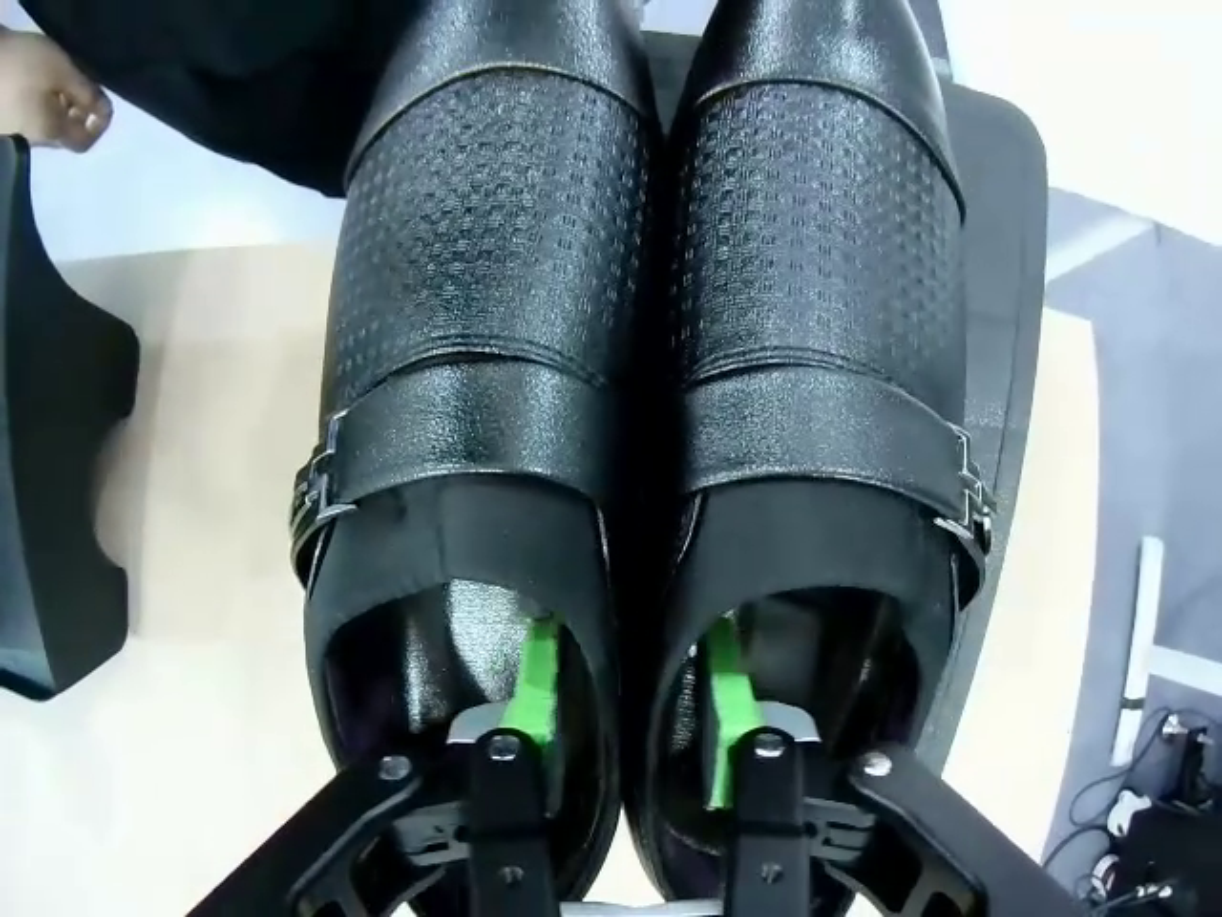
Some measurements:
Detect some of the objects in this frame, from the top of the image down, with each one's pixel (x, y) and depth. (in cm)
- black plastic part: [69, 367]; 24.4 cm
- black plastic part: [930, 853]; 8.3 cm
- black plastic part: [768, 858]; 8.1 cm
- black plastic part: [510, 860]; 8.0 cm

